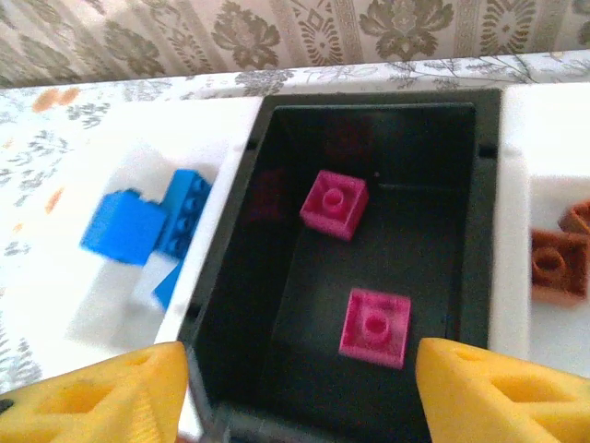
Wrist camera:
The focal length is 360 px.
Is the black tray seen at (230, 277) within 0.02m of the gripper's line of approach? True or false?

False.

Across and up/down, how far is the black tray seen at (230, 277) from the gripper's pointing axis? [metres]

Left: 0.033m and down: 0.026m.

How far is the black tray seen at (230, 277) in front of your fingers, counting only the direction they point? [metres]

0.076m.

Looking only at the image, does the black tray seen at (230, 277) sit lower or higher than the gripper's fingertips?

Higher.

